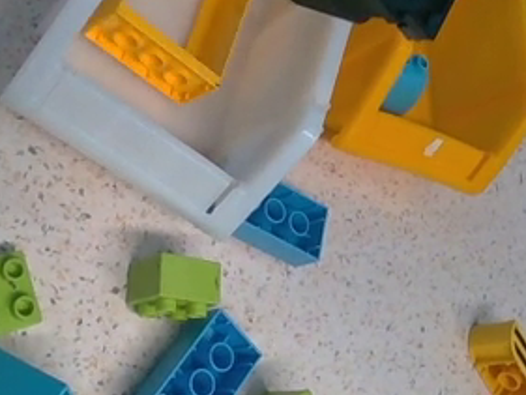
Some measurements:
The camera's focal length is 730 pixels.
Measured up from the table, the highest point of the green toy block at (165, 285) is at three centimetres.
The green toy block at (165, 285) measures three centimetres across.
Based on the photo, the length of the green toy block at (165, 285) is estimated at four centimetres.
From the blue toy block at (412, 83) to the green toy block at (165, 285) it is twenty-three centimetres.
